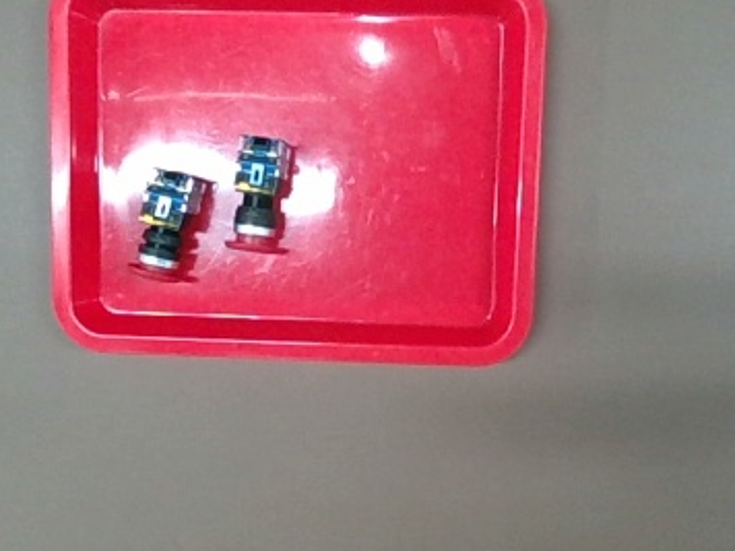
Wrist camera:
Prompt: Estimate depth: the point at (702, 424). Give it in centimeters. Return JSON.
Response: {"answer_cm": 57.0}

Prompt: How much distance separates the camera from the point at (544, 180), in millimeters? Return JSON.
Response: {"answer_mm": 567}

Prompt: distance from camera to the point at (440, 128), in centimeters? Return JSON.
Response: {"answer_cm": 56.9}

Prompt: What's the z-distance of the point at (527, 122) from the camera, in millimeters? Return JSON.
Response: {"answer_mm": 541}

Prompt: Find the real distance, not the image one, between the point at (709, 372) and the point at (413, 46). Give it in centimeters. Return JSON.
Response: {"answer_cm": 31.3}

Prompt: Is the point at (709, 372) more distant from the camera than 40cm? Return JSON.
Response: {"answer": true}

